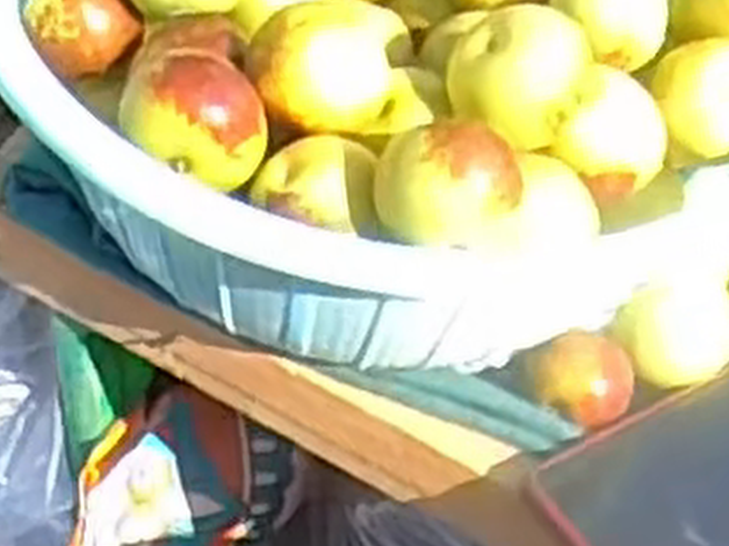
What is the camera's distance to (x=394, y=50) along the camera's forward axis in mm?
434

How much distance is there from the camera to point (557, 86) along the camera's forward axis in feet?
1.26

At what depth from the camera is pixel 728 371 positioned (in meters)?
0.47

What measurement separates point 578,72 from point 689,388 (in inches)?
5.19

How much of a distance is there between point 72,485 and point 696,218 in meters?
0.28

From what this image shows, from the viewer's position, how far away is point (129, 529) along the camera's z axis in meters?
0.60

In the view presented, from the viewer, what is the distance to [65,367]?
0.57 m

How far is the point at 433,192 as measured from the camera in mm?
350

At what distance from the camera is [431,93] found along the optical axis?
0.41 m

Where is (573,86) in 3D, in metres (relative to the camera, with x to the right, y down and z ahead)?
(0.057, -0.051, 0.386)

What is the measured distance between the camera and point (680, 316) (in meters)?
0.47

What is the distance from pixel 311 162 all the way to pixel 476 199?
0.163ft

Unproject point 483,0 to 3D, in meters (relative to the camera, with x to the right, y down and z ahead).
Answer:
(0.037, -0.086, 0.445)

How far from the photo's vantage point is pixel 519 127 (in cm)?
38.8

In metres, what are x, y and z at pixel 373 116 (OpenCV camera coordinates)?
(0.002, -0.044, 0.398)
